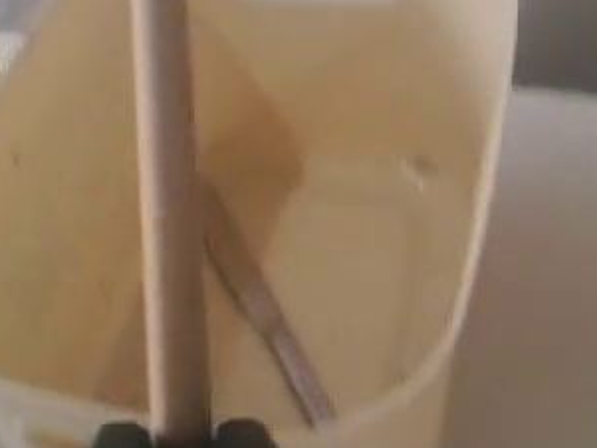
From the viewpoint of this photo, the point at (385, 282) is 47 cm away.
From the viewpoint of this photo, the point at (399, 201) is 50 cm away.
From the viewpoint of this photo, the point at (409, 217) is 49 cm away.
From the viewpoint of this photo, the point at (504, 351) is 46 cm away.
